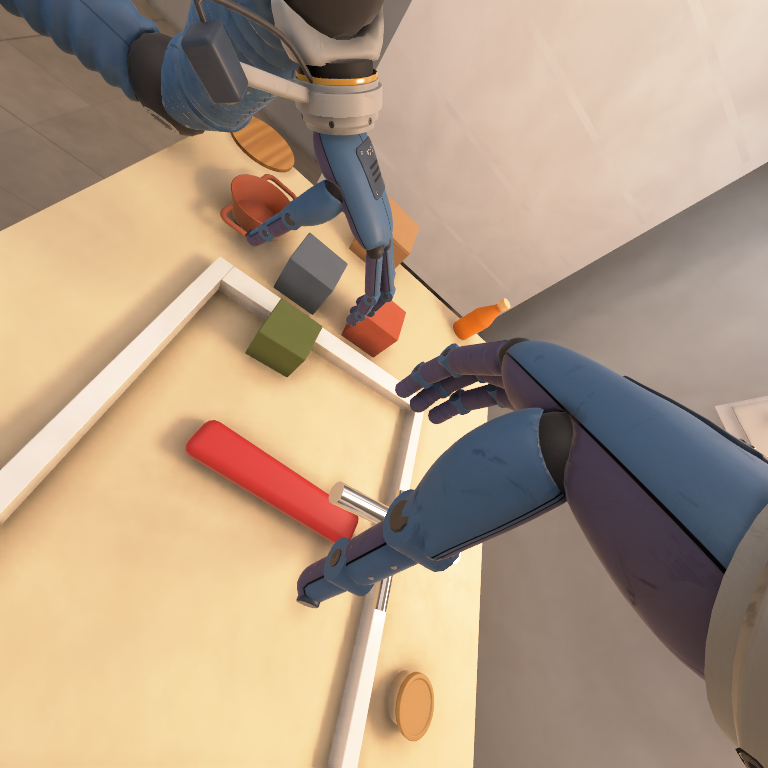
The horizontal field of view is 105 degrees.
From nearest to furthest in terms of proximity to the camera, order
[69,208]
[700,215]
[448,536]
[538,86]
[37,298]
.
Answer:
[448,536]
[37,298]
[69,208]
[538,86]
[700,215]

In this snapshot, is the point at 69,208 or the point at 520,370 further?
the point at 69,208

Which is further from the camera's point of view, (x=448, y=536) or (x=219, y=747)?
(x=219, y=747)

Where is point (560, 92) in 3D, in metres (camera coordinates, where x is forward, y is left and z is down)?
(1.227, -0.744, -1.228)

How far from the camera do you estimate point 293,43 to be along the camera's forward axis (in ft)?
0.597

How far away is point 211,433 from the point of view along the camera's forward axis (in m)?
0.386

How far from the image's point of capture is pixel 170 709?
30.7cm

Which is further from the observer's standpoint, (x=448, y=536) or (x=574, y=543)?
(x=574, y=543)

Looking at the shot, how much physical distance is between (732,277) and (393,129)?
1.772m

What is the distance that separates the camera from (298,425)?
50.0 cm

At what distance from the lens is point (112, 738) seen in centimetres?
28.0

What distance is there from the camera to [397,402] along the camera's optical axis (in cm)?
64.6

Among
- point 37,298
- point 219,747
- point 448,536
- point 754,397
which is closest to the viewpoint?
point 448,536

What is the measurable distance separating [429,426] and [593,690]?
1225mm

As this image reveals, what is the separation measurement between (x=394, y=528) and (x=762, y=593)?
0.080 m

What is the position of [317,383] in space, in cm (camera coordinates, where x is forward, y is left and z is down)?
(55.1, 12.6, -0.1)

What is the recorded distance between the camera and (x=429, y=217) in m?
1.745

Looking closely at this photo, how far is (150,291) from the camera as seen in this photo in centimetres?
43.2

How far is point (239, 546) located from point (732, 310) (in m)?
2.053

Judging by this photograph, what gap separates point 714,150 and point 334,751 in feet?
7.455

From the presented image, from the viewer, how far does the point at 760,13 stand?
0.981 metres

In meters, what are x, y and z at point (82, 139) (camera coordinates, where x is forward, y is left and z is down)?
(1.293, 1.338, -1.085)

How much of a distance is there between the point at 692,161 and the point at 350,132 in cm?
193.9
